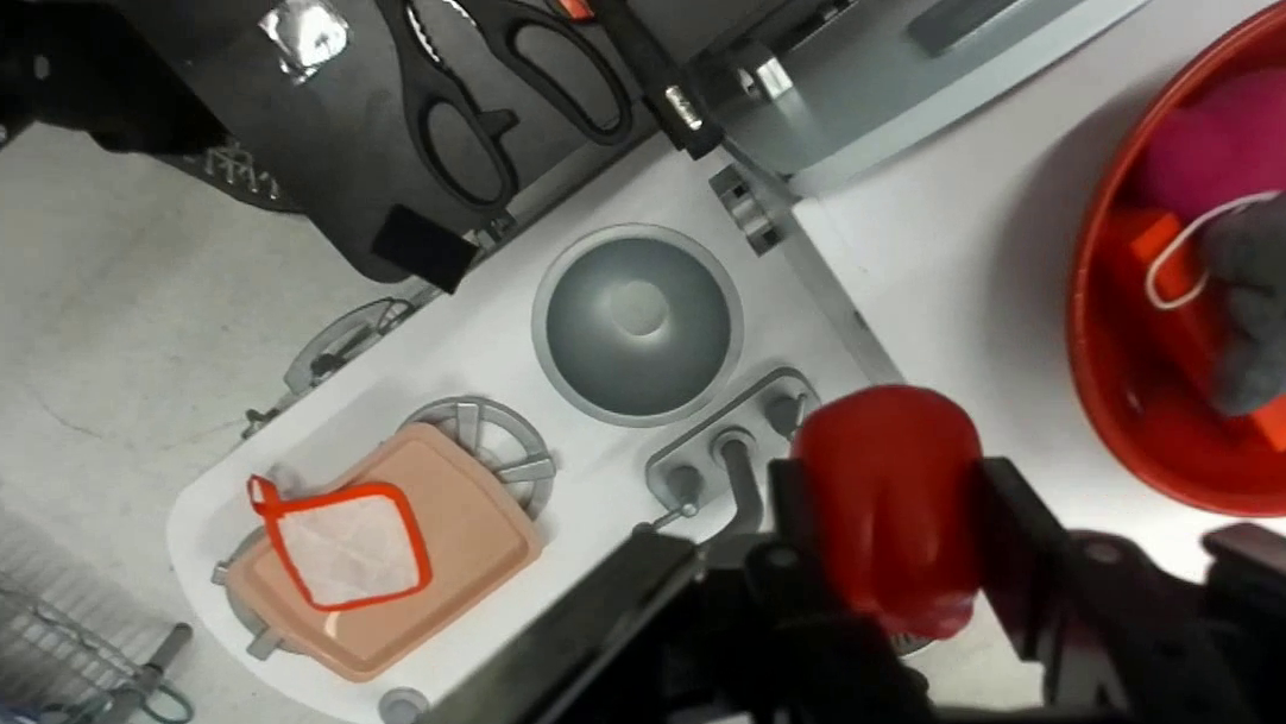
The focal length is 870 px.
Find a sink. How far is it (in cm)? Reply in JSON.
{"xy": [638, 327], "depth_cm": 69.4}
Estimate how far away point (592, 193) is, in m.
0.639
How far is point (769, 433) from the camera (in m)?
0.706
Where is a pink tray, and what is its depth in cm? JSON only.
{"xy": [461, 511], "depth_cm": 69.9}
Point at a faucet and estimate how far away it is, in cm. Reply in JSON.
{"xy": [738, 476], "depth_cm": 66.0}
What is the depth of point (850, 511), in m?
0.156
